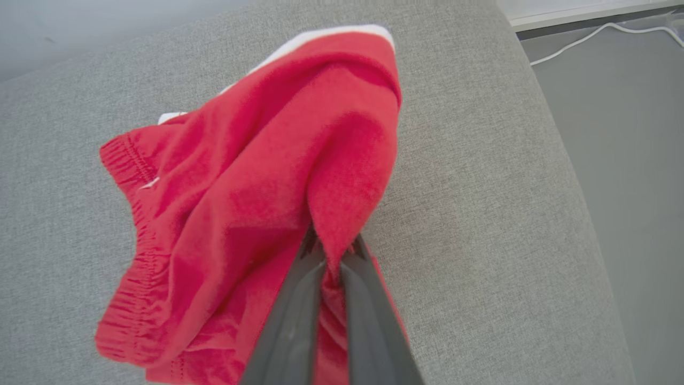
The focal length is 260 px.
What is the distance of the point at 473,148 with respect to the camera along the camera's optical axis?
0.189 meters

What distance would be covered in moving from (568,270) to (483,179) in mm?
87

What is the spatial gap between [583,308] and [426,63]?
21.1 centimetres

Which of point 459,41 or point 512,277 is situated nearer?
point 512,277

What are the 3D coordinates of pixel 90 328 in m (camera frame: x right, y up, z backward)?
(-0.159, -0.087, -0.158)

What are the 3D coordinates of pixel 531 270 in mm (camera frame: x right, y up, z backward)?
(131, -54, -176)

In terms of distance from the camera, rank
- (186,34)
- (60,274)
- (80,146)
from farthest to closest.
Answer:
1. (186,34)
2. (80,146)
3. (60,274)

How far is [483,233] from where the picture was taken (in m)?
0.177

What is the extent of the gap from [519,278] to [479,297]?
3.2 centimetres

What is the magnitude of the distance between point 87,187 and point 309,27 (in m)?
0.200

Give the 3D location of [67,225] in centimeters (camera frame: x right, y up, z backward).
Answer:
(-18.6, -2.4, -17.0)

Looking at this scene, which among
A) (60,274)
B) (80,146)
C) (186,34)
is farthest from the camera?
(186,34)

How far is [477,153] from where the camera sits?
0.188 m

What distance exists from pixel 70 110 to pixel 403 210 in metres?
0.261

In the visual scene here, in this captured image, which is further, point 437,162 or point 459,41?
point 459,41

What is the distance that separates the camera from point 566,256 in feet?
0.590

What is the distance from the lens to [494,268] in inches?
6.84

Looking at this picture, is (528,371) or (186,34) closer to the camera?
(528,371)

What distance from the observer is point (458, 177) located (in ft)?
0.602

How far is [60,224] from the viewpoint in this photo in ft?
0.560

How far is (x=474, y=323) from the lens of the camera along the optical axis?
167mm

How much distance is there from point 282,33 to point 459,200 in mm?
183

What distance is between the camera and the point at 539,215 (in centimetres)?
18.3
